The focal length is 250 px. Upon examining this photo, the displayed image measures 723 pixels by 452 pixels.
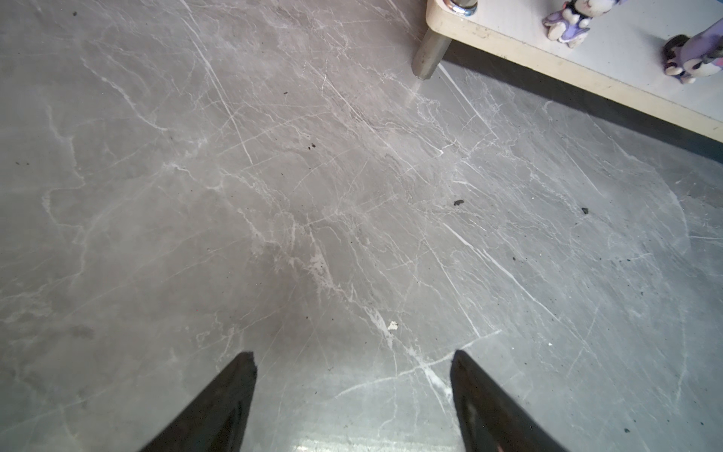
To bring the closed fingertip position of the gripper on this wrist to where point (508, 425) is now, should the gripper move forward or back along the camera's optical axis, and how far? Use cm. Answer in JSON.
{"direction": "back", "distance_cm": 3.3}

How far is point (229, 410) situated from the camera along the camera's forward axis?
0.250 ft

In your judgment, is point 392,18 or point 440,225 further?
point 392,18

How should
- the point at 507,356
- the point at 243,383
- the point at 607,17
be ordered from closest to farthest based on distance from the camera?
the point at 243,383 → the point at 507,356 → the point at 607,17

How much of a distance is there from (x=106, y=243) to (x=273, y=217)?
0.105 metres

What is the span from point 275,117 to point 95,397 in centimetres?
20.5

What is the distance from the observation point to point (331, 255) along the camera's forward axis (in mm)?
191

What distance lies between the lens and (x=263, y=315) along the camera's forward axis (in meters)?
0.171

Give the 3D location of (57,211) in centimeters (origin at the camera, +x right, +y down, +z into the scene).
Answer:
(-19.1, -0.5, 16.3)

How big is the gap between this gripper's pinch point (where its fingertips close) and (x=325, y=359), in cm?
8.7

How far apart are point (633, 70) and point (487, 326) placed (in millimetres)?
249

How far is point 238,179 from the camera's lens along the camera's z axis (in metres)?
0.193

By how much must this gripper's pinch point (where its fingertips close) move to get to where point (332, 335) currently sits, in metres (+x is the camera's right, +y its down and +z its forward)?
(-0.013, 0.023, 0.082)

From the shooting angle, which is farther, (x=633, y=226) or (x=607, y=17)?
(x=633, y=226)

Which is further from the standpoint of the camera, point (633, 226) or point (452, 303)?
point (633, 226)

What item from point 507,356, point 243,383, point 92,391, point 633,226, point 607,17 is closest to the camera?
point 243,383

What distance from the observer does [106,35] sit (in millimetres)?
203

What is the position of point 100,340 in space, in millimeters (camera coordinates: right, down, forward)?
(-149, 66, 150)

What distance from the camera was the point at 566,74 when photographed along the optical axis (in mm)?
219

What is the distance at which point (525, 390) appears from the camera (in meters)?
0.193

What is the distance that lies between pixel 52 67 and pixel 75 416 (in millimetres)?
224

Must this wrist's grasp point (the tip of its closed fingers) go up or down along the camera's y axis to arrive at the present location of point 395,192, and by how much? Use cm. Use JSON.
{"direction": "up", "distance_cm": 7.4}

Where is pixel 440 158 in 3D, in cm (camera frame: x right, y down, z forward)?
(8.2, -5.5, 23.7)

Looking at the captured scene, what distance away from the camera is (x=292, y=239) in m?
0.189

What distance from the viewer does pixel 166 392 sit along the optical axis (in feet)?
0.490

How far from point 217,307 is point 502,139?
29.1 centimetres

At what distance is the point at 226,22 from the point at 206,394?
10.88 inches
